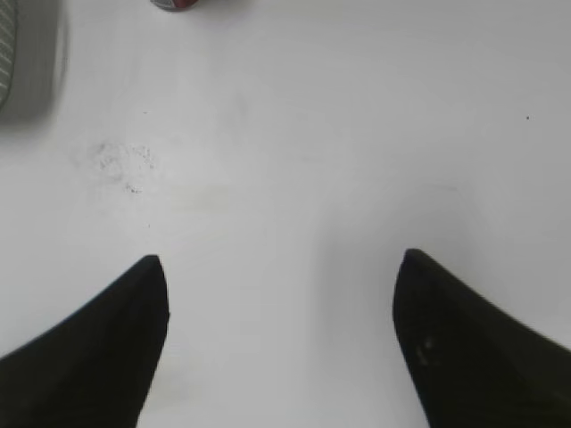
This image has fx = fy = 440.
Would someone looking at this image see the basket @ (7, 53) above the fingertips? Yes.
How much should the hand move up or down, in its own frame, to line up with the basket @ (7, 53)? It's 35 millimeters up.
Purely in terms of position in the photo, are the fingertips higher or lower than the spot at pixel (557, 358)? In the photo, the fingertips appear higher than the spot at pixel (557, 358).
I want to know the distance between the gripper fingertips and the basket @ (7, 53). It's 320 millimeters.
